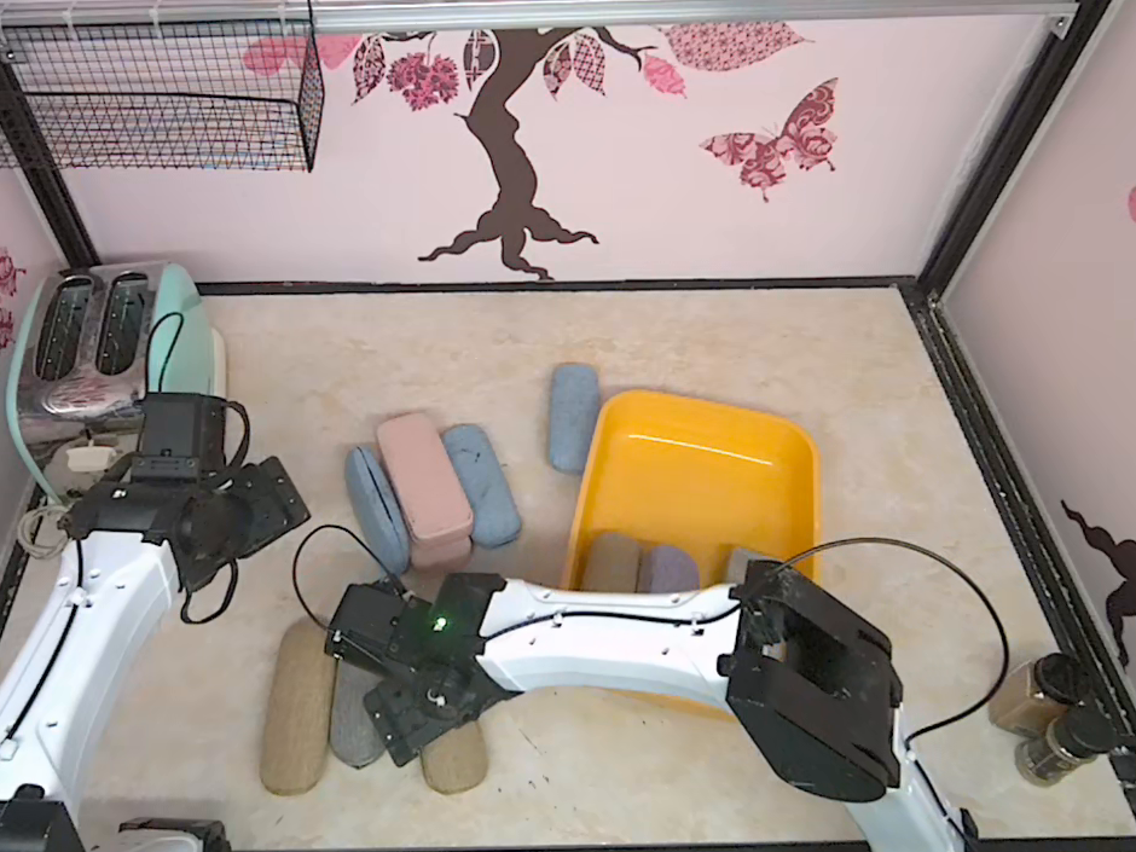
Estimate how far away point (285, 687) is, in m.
0.849
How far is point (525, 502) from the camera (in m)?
1.017
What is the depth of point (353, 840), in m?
0.794
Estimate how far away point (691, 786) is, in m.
0.821
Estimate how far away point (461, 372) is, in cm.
114.7
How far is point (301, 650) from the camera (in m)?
0.871
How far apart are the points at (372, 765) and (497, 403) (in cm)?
45.2
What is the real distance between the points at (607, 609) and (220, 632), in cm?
51.5
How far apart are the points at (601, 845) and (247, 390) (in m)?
0.664
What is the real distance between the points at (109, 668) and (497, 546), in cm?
52.5
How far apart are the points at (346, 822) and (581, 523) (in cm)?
36.0
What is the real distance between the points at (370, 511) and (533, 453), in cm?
21.7
